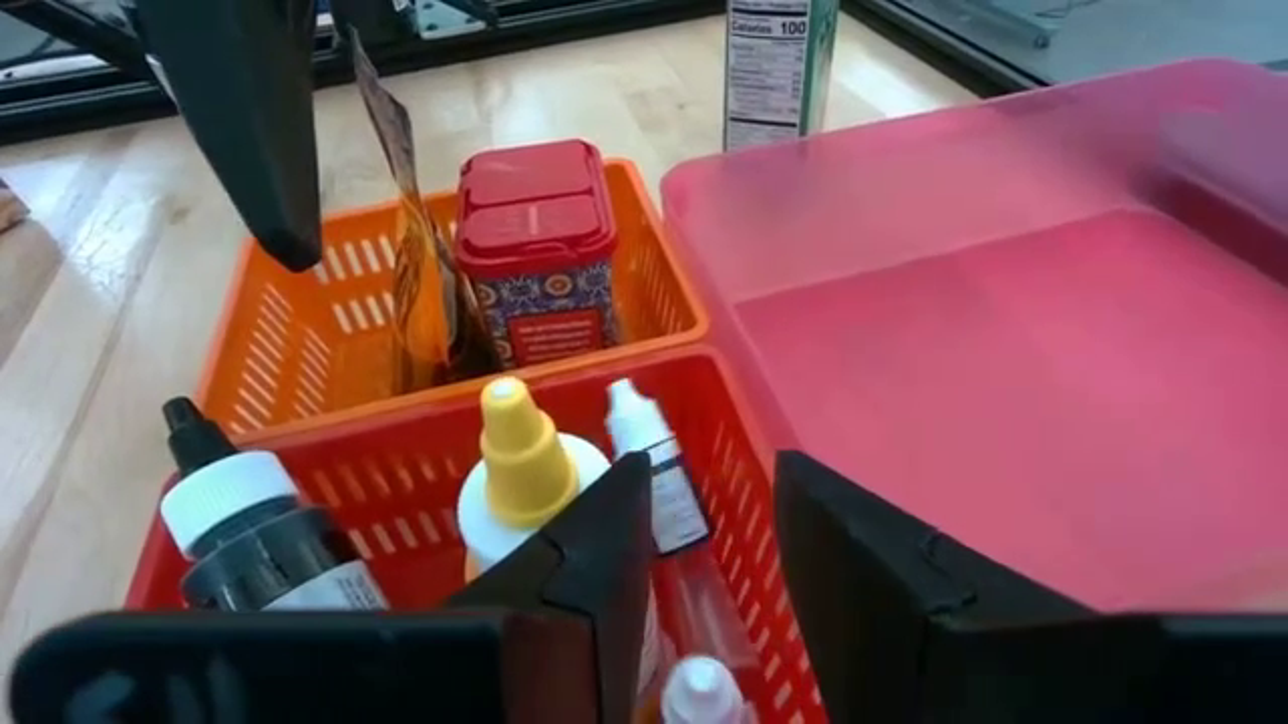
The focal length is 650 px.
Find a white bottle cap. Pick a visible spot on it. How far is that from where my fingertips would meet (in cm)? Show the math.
Where the fingertips would meet: pixel (712, 478), depth ≈ 10.9 cm
White bottle cap: pixel (699, 692), depth ≈ 12.8 cm
Forward = object depth - fingertip depth = 12.8 - 10.9 = 1.9 cm
Right of the fingertips ≈ -0.1 cm
Down from the fingertips ≈ 4.6 cm
Total distance = √(forward² + right² + down²) = √(1.9² + (-0.1)² + 4.6²) = 5.0 cm
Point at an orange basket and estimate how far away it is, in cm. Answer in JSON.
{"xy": [325, 332], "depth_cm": 26.5}
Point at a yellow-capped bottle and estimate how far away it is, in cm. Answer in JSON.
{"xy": [518, 473], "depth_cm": 9.4}
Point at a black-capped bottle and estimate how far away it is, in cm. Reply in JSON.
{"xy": [238, 527], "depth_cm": 14.5}
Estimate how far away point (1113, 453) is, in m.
0.218
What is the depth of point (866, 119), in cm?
39.3
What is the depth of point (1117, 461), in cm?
21.6
